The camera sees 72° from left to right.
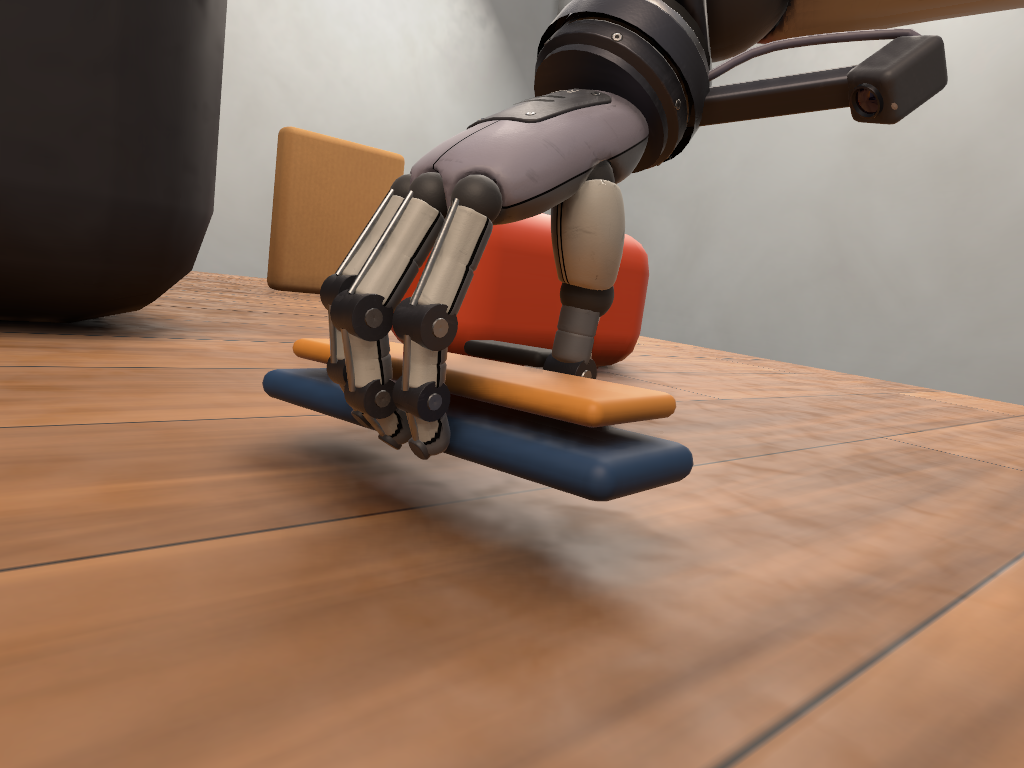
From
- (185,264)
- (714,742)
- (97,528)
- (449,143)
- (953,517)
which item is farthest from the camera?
(185,264)

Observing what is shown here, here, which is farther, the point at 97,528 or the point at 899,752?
the point at 97,528

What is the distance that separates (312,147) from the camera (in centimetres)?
130.8

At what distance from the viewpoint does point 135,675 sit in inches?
4.98

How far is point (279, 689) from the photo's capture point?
12.8 centimetres

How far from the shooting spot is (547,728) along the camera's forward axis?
0.415 ft

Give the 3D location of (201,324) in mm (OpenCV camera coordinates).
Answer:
(-288, -55, 654)

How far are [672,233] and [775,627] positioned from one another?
226.3 centimetres

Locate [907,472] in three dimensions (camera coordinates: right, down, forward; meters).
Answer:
(0.222, 0.050, 0.397)

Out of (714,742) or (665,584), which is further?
(665,584)

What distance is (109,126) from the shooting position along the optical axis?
45.8 cm

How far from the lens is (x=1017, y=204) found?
1.63 metres

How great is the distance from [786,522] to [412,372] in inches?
6.39

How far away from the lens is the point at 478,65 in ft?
8.21

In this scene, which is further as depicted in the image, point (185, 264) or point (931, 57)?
point (185, 264)

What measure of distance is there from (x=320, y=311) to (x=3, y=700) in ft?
2.94

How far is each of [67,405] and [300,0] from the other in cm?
211.5

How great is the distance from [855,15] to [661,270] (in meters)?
2.15

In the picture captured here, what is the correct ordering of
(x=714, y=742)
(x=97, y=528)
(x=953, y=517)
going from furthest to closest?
(x=953, y=517) > (x=97, y=528) > (x=714, y=742)

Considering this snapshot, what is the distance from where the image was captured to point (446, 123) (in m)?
2.46

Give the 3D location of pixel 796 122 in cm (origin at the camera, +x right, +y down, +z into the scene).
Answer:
(81.2, -74.6, 201.6)

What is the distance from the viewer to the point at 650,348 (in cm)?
109.5

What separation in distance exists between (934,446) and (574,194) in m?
0.41
